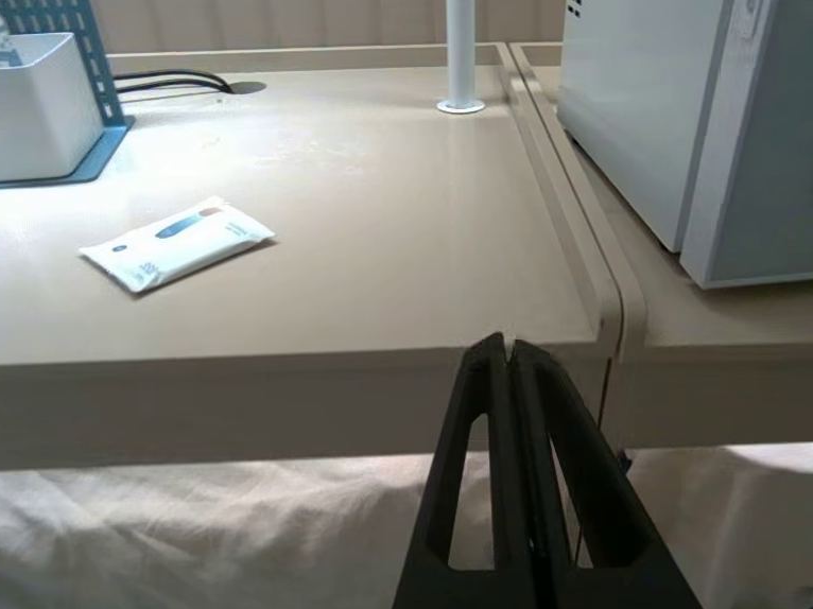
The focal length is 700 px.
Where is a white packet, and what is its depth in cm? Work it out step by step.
Position in the image: (172, 247)
Opposite edges: (107, 272), (248, 216)
Span in pixels = √((248 - 107)² + (272 - 216)²) = 152 px
Real span ≈ 12.0 cm
Distance from the camera = focal length · real span / span in pixels = 700 · 12.0 / 152 = 55.3 cm
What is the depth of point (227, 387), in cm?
45.8
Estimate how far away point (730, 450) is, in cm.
72.5
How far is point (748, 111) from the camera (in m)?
0.400
